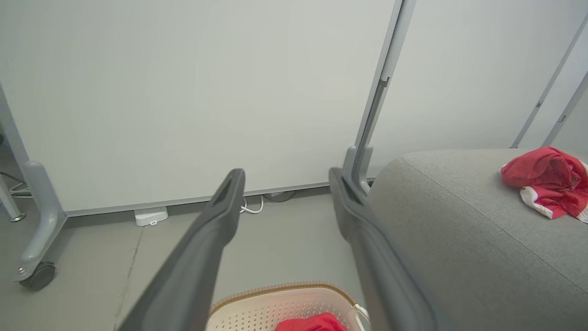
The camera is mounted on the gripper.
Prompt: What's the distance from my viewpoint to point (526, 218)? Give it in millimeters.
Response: 382

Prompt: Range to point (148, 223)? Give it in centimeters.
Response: 70.9

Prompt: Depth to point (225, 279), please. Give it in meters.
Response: 0.586

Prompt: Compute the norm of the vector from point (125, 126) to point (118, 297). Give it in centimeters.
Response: 41.6

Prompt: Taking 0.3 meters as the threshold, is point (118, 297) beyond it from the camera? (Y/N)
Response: Y

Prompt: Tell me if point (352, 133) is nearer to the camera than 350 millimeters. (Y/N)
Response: N

